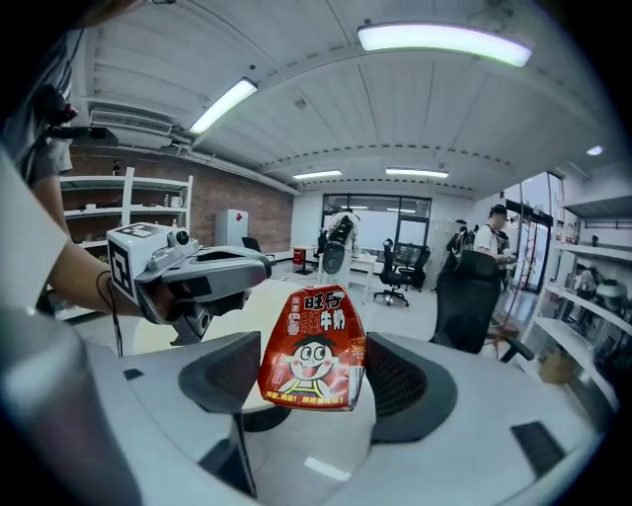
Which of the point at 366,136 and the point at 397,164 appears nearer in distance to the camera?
the point at 366,136

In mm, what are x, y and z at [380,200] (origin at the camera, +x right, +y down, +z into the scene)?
(2205, -1869, 4430)

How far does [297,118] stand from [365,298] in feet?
10.583

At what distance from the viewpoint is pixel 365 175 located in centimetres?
393.5

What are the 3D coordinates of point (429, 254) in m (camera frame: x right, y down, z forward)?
(2.838, -0.082, 3.115)

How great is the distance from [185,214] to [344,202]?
14.964 ft

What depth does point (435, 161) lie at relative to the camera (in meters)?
2.299

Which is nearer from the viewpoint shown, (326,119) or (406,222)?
(326,119)

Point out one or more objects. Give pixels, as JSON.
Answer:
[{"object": "red drink pack", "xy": [312, 346]}]

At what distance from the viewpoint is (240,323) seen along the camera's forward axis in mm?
645

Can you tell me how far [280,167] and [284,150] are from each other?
0.580 metres

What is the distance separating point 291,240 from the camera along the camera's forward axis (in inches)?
234.28

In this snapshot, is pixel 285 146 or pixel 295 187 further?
pixel 295 187

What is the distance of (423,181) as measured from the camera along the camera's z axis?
11.344ft

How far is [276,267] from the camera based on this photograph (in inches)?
180.72

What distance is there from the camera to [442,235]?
127.07 inches

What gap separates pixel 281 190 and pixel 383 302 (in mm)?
4635

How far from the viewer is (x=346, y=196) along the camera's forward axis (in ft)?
16.013
